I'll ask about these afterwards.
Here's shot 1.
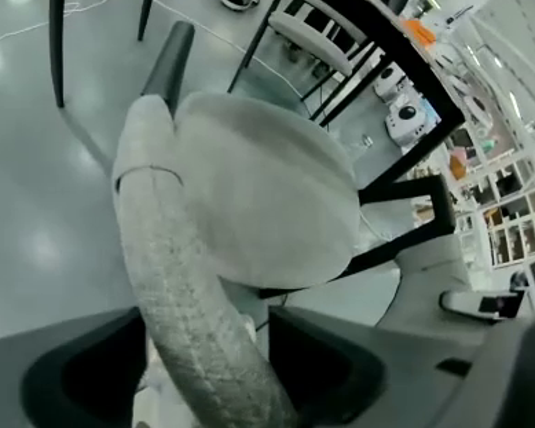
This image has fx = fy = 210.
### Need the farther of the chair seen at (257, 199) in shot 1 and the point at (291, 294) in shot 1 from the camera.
The point at (291, 294) in shot 1 sits farther back.

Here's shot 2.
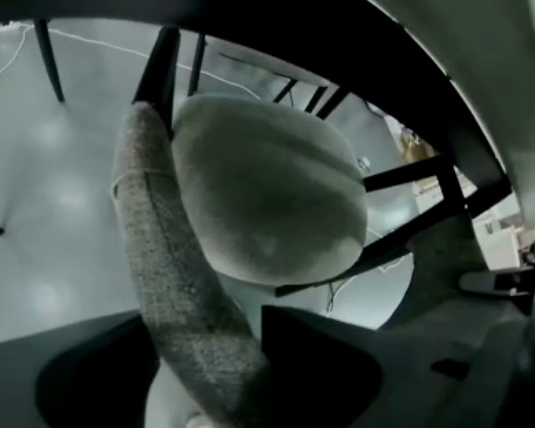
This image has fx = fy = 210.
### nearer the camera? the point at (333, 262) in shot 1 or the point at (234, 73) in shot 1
The point at (333, 262) in shot 1, it seems.

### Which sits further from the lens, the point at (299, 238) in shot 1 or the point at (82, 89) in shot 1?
The point at (82, 89) in shot 1 lies farther out.

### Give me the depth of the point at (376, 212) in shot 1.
Around 1.378 meters.

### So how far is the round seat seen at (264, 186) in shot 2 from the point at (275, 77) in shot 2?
Close to 1.273 meters.

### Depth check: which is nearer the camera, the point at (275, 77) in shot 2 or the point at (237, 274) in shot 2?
Looks like the point at (237, 274) in shot 2.

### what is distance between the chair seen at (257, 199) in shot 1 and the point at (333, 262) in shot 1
0.188 meters

